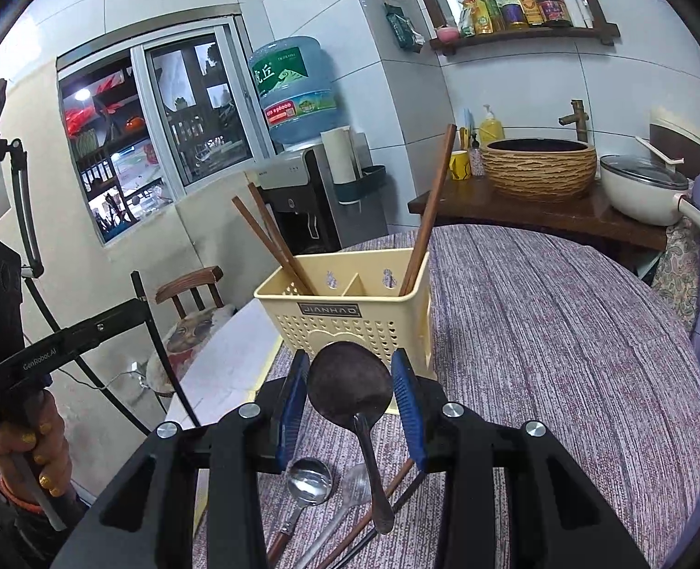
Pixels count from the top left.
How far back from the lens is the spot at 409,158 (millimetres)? 846
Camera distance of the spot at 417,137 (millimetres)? 855
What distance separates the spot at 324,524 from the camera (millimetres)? 180
